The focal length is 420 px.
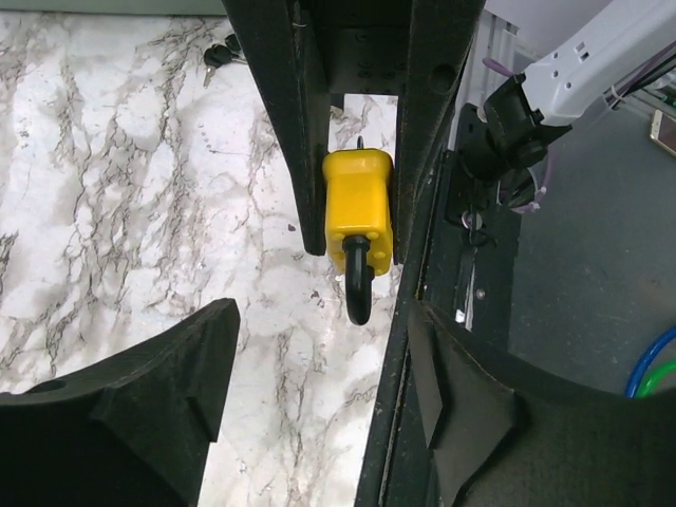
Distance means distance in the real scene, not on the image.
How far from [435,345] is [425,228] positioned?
427mm

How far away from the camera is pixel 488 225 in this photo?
1.799 feet

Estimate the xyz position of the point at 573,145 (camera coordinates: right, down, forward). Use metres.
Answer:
(0.371, -0.182, 0.658)

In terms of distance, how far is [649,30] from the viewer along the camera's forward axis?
33.3cm

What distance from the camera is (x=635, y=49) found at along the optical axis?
1.143 feet

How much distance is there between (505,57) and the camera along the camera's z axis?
2.201 ft

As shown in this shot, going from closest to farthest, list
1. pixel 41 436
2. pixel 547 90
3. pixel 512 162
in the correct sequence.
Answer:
pixel 41 436 → pixel 547 90 → pixel 512 162

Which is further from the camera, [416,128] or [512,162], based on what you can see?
[512,162]

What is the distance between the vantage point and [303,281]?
0.449m

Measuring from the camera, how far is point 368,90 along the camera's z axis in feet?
0.627

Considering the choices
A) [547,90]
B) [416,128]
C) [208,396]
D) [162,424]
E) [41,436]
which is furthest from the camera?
[547,90]

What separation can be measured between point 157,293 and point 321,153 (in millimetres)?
291

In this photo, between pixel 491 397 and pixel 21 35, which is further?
pixel 21 35

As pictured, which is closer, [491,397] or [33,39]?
[491,397]

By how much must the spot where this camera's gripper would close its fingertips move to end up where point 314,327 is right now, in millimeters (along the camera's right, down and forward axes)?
(-22, 54, 288)

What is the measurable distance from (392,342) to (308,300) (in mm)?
106

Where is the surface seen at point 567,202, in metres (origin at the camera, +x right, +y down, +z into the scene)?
(0.338, -0.084, 0.614)

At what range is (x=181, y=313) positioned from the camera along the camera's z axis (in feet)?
1.309

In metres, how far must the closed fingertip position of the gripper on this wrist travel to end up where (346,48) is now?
0.102

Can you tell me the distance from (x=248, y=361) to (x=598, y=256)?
51.8 centimetres

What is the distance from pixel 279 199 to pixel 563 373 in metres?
0.414

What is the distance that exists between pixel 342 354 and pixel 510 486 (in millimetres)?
379

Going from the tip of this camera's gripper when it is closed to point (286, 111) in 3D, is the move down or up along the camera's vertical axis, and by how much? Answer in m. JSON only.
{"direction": "up", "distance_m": 0.071}

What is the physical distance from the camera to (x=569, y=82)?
1.294 ft

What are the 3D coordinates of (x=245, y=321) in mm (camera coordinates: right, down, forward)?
(-96, 63, 416)

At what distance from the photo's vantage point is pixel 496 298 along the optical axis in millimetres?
521

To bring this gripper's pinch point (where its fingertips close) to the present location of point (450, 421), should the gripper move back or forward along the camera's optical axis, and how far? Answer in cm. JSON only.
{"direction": "back", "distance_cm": 5.3}
